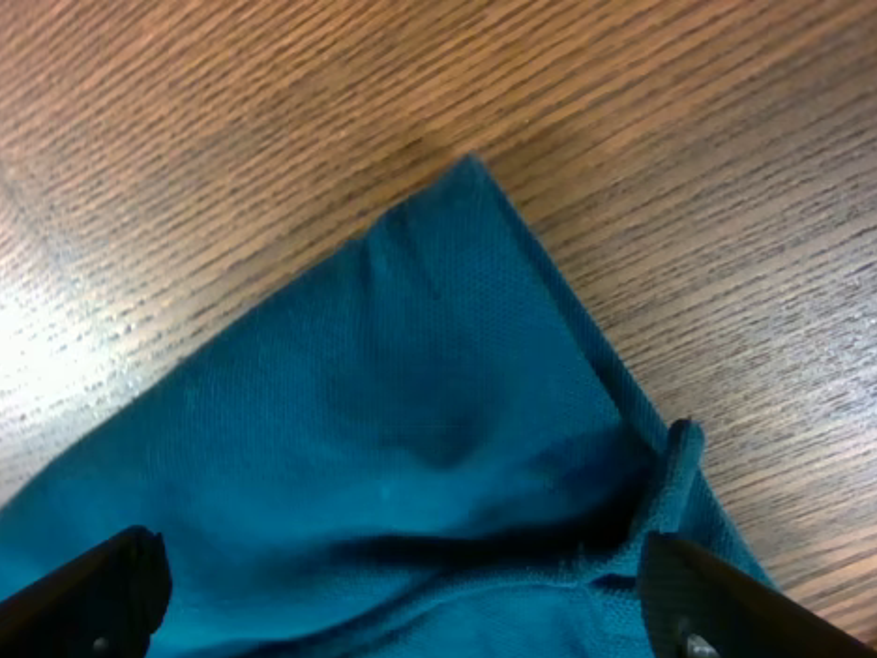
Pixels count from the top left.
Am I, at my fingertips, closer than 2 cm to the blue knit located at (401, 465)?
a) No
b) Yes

a

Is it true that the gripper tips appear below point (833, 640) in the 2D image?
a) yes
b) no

b

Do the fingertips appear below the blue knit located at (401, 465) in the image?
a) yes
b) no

a

